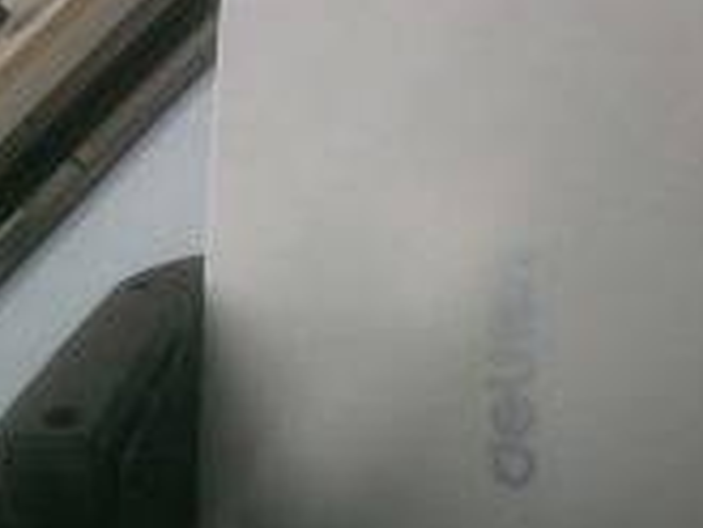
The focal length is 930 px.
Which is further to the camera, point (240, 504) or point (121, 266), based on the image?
point (121, 266)

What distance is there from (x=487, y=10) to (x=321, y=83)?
19 mm

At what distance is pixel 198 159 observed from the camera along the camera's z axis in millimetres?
124

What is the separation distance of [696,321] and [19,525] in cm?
6.2

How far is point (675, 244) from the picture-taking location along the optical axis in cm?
8.9

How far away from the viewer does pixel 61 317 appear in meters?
0.12

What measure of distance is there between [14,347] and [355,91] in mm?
60

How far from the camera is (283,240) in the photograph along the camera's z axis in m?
0.09

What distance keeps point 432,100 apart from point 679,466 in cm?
4.3

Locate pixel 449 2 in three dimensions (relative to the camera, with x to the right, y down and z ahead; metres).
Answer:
(0.010, -0.027, 0.095)

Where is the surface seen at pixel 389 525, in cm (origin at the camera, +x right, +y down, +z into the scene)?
(0.4, 2.4, 8.5)

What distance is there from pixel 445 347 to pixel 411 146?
20mm

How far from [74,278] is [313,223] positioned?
1.81 inches

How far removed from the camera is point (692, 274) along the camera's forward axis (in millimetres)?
88

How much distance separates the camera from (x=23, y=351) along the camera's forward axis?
0.12m

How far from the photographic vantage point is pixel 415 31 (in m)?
0.09

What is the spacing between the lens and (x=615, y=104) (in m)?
0.09

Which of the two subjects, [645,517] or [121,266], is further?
[121,266]

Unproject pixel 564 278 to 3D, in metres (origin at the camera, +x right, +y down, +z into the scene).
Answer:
(0.021, 0.001, 0.088)

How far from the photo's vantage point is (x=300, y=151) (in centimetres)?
9.2
